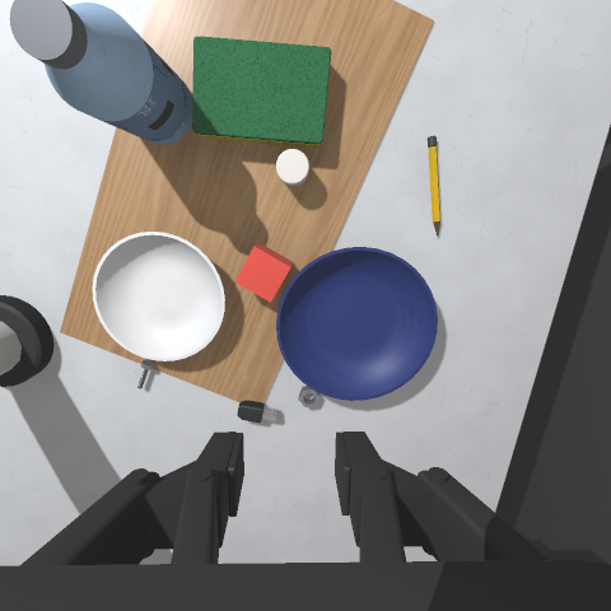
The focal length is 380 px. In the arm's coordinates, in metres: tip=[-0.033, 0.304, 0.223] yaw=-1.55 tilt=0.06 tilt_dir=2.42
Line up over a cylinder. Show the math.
Cylinder: at (293, 167)
Where the gripper would land: (300, 291)
Offset right in the image ≈ -0.008 m
Offset up in the image ≈ 0.107 m
Image right, in the arm's axes = (cos(yaw), sin(yaw)) = (cos(-1.55), sin(-1.55)) = (0.021, -1.000)
Image up, in the arm's axes = (-sin(yaw), cos(yaw)) = (1.000, 0.021)
Move = offset right * image right + offset up * image up = -0.008 * (0.021, -1.000) + 0.107 * (1.000, 0.021) = (0.107, 0.010) m
Target = tip + move = (-0.033, 0.304) + (0.107, 0.010) = (0.074, 0.314) m
Distance to move = sqrt(0.107^2 + 0.010^2) = 0.107 m
Lined up to begin with (within 0.02 m)? 0.107 >= 0.02, so no
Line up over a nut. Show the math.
Nut: at (307, 401)
Where the gripper would land: (300, 291)
Offset right in the image ≈ 0.008 m
Offset up in the image ≈ -0.118 m
Image right, in the arm's axes = (cos(yaw), sin(yaw)) = (cos(-1.55), sin(-1.55)) = (0.021, -1.000)
Image up, in the arm's axes = (-sin(yaw), cos(yaw)) = (1.000, 0.021)
Move = offset right * image right + offset up * image up = 0.008 * (0.021, -1.000) + (-0.118) * (1.000, 0.021) = (-0.118, -0.010) m
Target = tip + move = (-0.033, 0.304) + (-0.118, -0.010) = (-0.151, 0.294) m
Distance to move = sqrt((-0.118)^2 + (-0.010)^2) = 0.118 m
Lined up to begin with (within 0.02 m)? 0.118 >= 0.02, so no
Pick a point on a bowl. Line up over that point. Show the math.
Bowl: at (357, 323)
Where the gripper would land: (300, 291)
Offset right in the image ≈ 0.054 m
Offset up in the image ≈ -0.034 m
Image right, in the arm's axes = (cos(yaw), sin(yaw)) = (cos(-1.55), sin(-1.55)) = (0.021, -1.000)
Image up, in the arm's axes = (-sin(yaw), cos(yaw)) = (1.000, 0.021)
Move = offset right * image right + offset up * image up = 0.054 * (0.021, -1.000) + (-0.034) * (1.000, 0.021) = (-0.033, -0.055) m
Target = tip + move = (-0.033, 0.304) + (-0.033, -0.055) = (-0.066, 0.249) m
Distance to move = sqrt((-0.033)^2 + (-0.055)^2) = 0.064 m
Lined up to begin with (within 0.02 m)? 0.064 >= 0.02, so no
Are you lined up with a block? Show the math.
Block: at (264, 271)
Where the gripper would land: (300, 291)
Offset right in the image ≈ -0.032 m
Offset up in the image ≈ 0.022 m
Image right, in the arm's axes = (cos(yaw), sin(yaw)) = (cos(-1.55), sin(-1.55)) = (0.021, -1.000)
Image up, in the arm's axes = (-sin(yaw), cos(yaw)) = (1.000, 0.021)
Move = offset right * image right + offset up * image up = -0.032 * (0.021, -1.000) + 0.022 * (1.000, 0.021) = (0.021, 0.032) m
Target = tip + move = (-0.033, 0.304) + (0.021, 0.032) = (-0.012, 0.336) m
Distance to move = sqrt(0.021^2 + 0.032^2) = 0.038 m
Lined up (within 0.02 m)? 0.038 >= 0.02, so no
